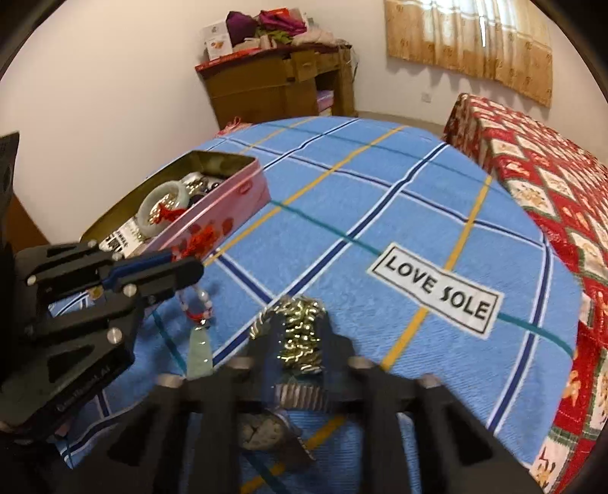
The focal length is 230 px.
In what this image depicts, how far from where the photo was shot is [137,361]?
0.440 ft

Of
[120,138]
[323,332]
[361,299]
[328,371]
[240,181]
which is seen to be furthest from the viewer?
[120,138]

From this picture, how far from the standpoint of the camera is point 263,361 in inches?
3.07

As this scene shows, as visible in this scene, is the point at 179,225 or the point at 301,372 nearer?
the point at 301,372

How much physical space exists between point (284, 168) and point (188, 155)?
13.9 cm

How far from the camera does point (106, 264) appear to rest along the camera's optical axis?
10.0 cm

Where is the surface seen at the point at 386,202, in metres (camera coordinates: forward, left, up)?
(0.197, -0.082, 0.052)

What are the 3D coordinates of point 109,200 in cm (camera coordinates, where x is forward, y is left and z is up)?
(86.0, 94.2, 29.5)

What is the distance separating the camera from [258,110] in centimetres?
109.8

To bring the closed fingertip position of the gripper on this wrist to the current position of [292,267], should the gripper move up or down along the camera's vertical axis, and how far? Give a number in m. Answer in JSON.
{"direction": "up", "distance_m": 0.031}

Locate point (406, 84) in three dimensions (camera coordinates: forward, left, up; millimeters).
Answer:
(1415, -936, 1504)

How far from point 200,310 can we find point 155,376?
0.06m

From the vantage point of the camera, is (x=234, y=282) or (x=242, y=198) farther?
(x=242, y=198)

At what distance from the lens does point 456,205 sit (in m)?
0.17

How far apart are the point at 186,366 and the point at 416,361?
143mm

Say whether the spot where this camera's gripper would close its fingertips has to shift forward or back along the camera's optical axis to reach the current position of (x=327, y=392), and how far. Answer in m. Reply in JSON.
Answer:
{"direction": "back", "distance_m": 0.062}

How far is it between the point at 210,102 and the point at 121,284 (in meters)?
1.54

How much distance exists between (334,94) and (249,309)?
6.326 ft

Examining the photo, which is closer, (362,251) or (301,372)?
(301,372)

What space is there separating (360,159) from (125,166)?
3.890ft

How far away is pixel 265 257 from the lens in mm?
185

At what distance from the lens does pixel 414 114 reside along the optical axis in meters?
1.61

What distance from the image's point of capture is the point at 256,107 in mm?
1085

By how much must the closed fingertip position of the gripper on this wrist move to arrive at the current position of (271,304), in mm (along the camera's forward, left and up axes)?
(26, 18, 6)

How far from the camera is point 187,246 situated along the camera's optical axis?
0.580 feet

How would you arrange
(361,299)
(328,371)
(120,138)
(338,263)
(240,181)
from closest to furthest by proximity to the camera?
1. (328,371)
2. (361,299)
3. (338,263)
4. (240,181)
5. (120,138)

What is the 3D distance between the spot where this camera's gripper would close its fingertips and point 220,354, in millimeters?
56
